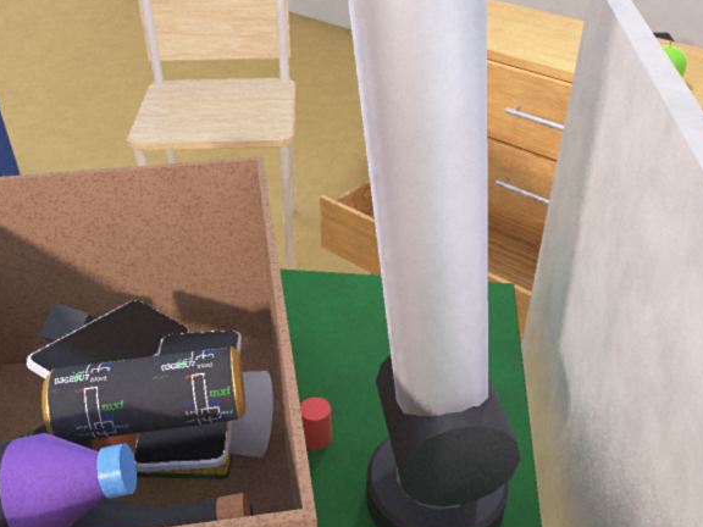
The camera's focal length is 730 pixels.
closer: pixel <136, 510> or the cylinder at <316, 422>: pixel <136, 510>
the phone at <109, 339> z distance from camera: 62.3 cm
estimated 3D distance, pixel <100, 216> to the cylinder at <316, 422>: 28.0 cm
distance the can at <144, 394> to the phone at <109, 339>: 14.8 cm
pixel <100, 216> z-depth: 68.7 cm
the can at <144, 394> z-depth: 49.3 cm
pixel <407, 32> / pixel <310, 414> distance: 39.9 cm
